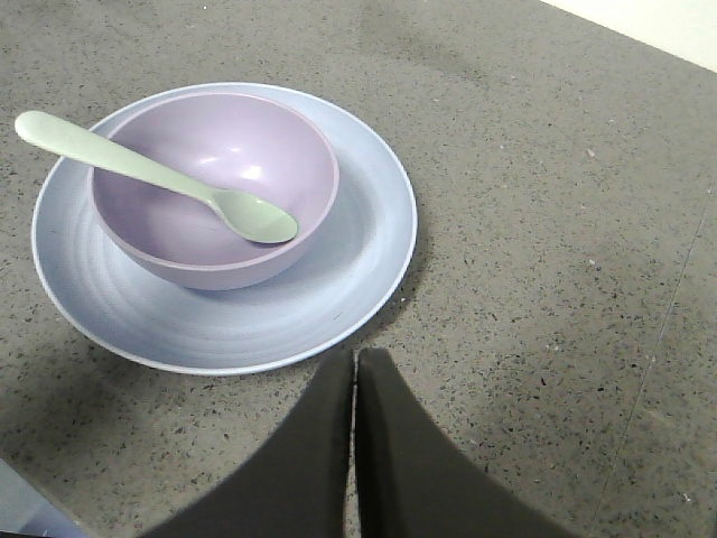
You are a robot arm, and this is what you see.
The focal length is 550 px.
The point at (456, 188) appears at a camera distance of 0.41 meters.
In camera coordinates, the point at (392, 351) has a depth of 0.32 meters.
The camera's distance to the point at (67, 299) comes out to 0.29 meters.
Along the camera's viewing axis, the point at (632, 92) is 0.51 meters out.
